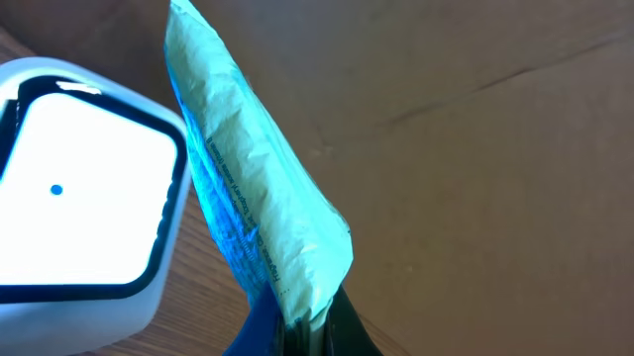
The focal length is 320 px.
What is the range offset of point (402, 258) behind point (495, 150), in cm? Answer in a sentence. In this image, point (402, 258) is behind point (495, 150) by roughly 11.8 cm.
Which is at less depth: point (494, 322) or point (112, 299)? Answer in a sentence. Comparing how far point (494, 322) and point (112, 299) are from the camera, the nearer is point (112, 299).
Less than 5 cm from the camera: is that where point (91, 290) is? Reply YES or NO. NO
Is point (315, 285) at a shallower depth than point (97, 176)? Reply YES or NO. YES
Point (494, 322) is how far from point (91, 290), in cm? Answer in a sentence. The straight-line distance between point (91, 290) and point (494, 322) is 45.9 cm.
